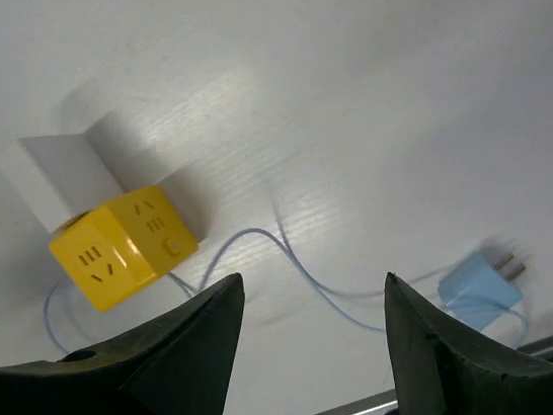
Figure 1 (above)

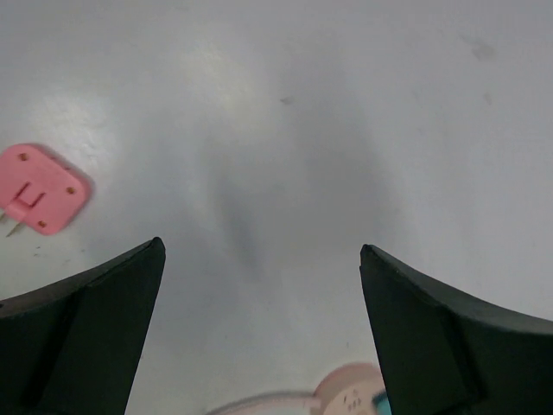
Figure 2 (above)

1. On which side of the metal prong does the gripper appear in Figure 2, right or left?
right
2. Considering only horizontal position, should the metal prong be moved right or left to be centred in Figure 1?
left
